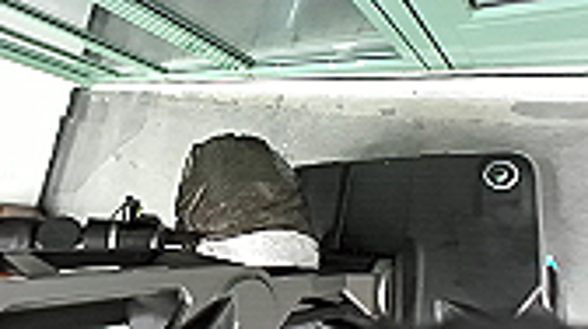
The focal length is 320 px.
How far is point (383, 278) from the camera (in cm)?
57.0
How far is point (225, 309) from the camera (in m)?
0.13
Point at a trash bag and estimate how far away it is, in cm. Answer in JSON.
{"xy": [239, 197], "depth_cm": 62.3}
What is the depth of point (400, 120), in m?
0.99
